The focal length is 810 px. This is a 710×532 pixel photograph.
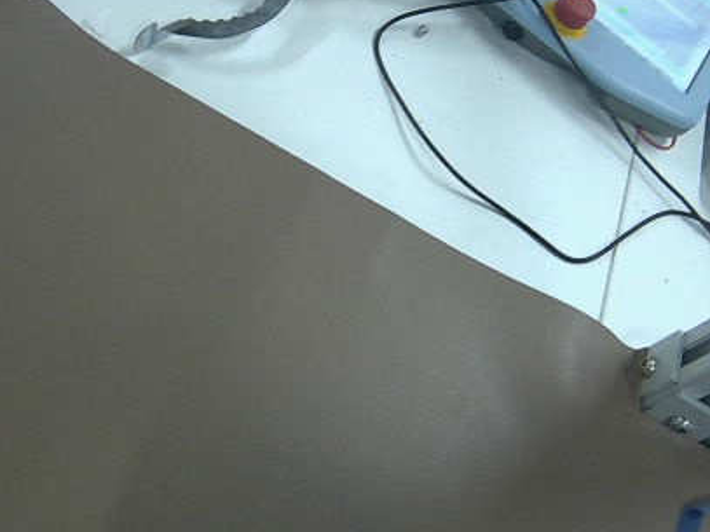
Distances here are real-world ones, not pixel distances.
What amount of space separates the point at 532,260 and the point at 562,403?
19.3 centimetres

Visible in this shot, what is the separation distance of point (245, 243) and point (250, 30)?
0.225 meters

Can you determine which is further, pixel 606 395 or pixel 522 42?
pixel 522 42

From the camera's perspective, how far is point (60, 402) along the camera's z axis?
0.858 feet

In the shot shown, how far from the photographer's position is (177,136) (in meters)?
0.329

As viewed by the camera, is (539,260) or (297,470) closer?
(297,470)

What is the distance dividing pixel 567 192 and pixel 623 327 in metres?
0.100

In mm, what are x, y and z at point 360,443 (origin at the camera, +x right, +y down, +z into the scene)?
(2, 65, 297)

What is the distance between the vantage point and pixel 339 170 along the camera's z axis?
49.5 centimetres

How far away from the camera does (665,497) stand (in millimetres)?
339

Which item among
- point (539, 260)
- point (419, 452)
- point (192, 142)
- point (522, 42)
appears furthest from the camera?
point (522, 42)

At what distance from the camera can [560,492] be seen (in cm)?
32.1

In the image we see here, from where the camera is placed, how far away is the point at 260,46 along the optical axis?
1.694 feet

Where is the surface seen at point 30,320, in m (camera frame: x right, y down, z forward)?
(-0.109, 0.018, 0.270)

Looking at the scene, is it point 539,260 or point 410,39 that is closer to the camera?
point 539,260

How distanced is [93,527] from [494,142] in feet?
1.296

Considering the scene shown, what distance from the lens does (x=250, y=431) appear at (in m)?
0.283

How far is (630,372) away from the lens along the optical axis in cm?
36.3

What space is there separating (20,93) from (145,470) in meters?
0.155

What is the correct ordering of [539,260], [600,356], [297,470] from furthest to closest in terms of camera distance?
[539,260] > [600,356] > [297,470]

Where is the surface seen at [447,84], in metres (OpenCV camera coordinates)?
(0.065, -0.127, 0.569)

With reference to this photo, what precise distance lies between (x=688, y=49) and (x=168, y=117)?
46.5 cm

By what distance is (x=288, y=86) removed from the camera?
0.510 m
